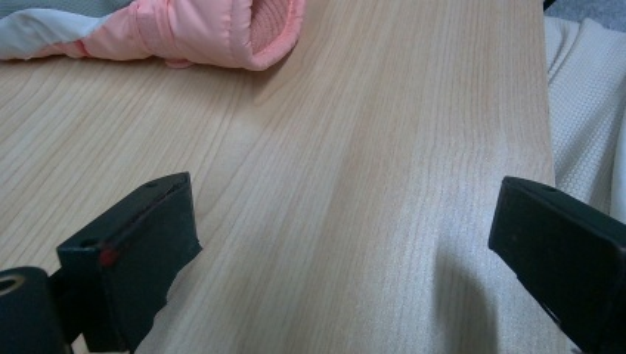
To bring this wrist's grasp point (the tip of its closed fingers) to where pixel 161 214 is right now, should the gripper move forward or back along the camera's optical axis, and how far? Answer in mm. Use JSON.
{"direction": "back", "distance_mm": 36}

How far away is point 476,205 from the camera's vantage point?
119 mm

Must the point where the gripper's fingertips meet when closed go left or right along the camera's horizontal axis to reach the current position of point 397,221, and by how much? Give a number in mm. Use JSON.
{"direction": "right", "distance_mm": 21}

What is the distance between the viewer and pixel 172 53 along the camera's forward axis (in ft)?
0.516

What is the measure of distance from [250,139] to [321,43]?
0.071 meters

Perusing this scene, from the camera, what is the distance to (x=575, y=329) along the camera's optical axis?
0.066 meters

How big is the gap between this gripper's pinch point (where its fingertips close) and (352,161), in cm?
2.4

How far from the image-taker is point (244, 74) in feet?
0.536

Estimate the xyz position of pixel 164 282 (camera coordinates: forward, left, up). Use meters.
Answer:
(0.079, 0.037, -0.026)

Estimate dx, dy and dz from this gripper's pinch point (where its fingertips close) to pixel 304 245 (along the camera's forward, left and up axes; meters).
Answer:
(0.001, 0.013, -0.017)

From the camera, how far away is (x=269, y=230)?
11.8cm

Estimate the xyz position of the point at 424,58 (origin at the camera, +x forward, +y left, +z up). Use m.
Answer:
(0.162, -0.056, 0.060)

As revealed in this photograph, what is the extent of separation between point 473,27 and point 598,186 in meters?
0.099

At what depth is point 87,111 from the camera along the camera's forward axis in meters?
0.157

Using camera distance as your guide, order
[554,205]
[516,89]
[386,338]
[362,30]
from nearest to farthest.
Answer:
1. [554,205]
2. [386,338]
3. [516,89]
4. [362,30]

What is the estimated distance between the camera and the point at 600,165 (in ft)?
0.455

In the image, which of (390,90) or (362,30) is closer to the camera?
(390,90)

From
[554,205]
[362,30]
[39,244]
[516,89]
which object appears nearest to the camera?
[554,205]

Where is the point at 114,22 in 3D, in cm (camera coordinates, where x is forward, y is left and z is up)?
(15.4, 9.7, 7.5)

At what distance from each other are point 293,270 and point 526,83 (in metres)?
0.137

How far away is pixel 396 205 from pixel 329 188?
0.026m

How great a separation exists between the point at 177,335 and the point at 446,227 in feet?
0.320

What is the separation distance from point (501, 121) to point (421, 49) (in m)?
0.056

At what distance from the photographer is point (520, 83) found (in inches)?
5.87

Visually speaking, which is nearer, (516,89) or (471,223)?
(471,223)

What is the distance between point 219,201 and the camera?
0.126 metres

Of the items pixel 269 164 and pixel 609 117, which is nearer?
pixel 269 164
